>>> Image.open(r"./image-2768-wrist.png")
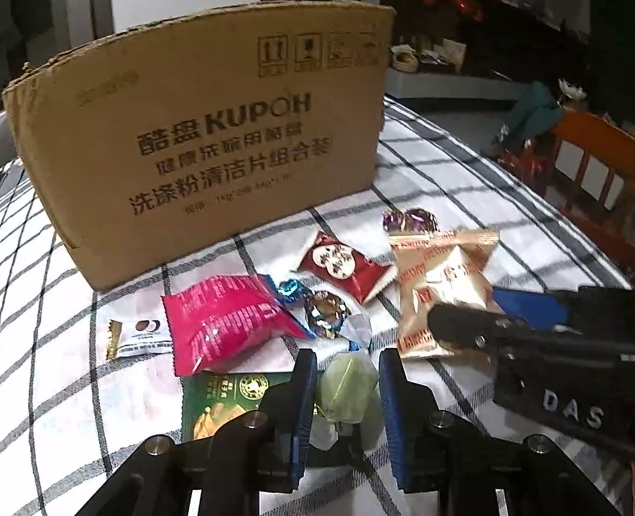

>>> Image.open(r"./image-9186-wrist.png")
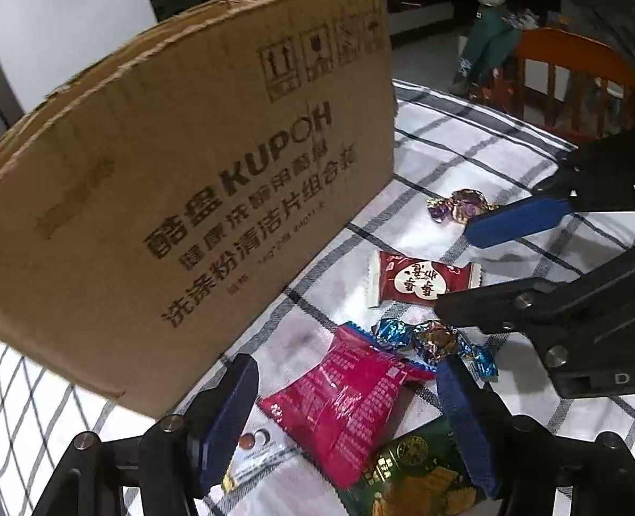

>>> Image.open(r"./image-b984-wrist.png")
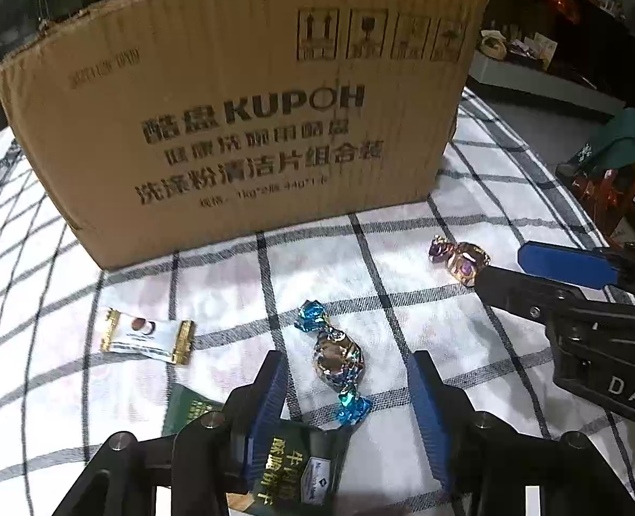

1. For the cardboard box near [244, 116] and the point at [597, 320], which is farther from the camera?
I'd go with the cardboard box near [244, 116].
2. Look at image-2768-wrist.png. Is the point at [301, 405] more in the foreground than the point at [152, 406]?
yes
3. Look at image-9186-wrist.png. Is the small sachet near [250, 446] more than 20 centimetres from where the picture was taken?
no
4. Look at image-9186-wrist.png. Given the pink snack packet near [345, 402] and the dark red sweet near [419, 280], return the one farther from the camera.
Farther: the dark red sweet
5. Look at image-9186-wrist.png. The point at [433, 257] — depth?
That's 19.2 centimetres.
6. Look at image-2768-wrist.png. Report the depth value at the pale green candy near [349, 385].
Roughly 11.1 centimetres from the viewpoint.
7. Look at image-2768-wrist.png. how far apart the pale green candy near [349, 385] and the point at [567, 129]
Best guess: 52.8 centimetres.
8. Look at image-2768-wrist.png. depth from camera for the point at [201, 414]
The point at [201, 414] sits about 13.5 centimetres away.
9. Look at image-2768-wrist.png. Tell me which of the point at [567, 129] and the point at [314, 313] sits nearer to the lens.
the point at [314, 313]
